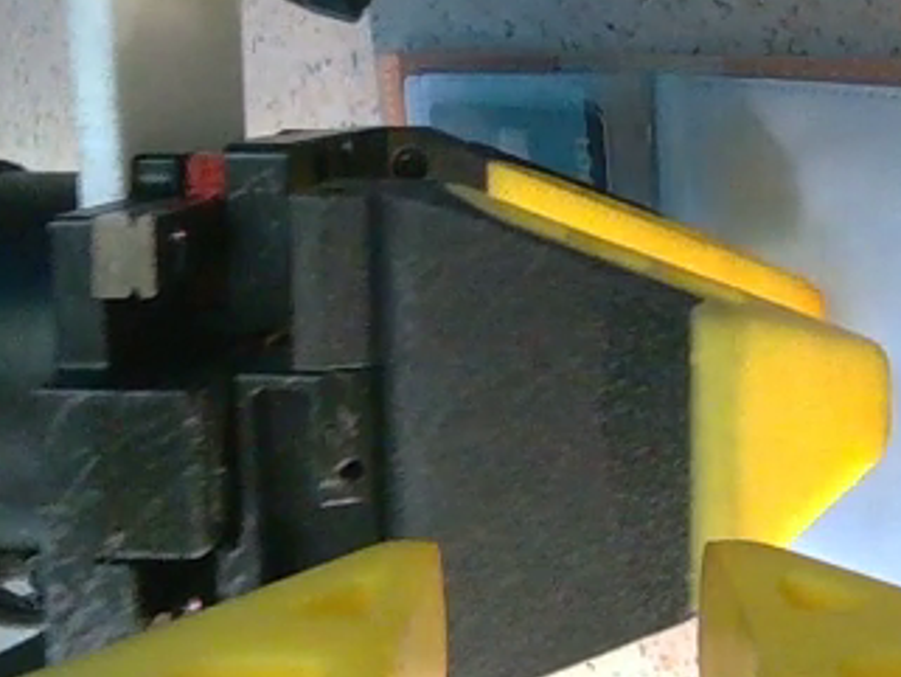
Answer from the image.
Starting from the middle of the photo, should the arm slide right or left to touch the holder located at (832, 234)?
(A) right
(B) left
A

Of right or left, which half of the picture lacks the part of the holder located at (832, 234)?
(A) right
(B) left
B

